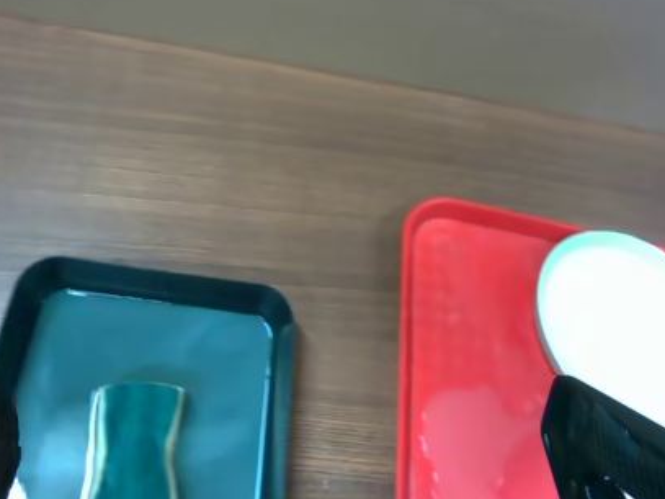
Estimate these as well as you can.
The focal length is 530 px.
**need to line the fingers up with the green-topped sponge at pixel (136, 408), which way, left or right?**
left

**Need the vertical delta between the gripper's pointing axis and the green-topped sponge at pixel (136, 408) in gripper coordinates. I need it in millimetres.**
down: 177 mm

**What's the approach distance from the fingertips to the green-topped sponge at pixel (136, 408) in millimetres?**
about 172 mm

**How much do the fingers need to go left or right to get in line with the red tray at pixel (477, 373) in millimetres?**
right: 152 mm

**Let me know the depth of the red tray at pixel (477, 373). I need it in millimetres.**
about 407 mm

